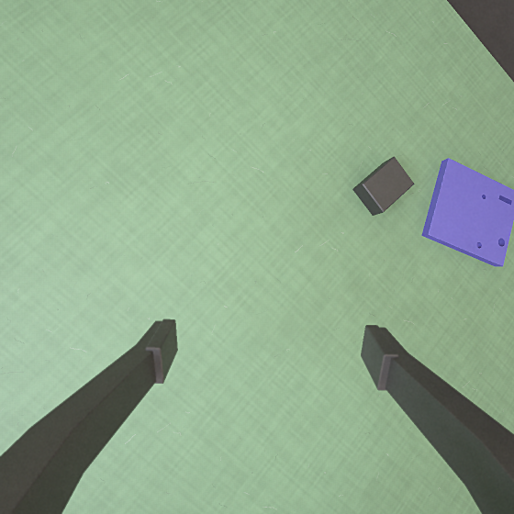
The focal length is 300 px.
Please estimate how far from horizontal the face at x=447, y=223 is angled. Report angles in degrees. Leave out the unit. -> 0
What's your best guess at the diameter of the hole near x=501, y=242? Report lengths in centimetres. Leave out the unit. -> 1
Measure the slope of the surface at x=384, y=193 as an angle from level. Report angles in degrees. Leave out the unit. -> 0
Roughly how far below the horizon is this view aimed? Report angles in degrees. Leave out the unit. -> 78
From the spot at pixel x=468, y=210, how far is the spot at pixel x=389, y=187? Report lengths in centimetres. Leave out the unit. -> 11
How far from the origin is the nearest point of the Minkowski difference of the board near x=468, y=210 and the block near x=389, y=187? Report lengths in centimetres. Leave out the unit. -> 4
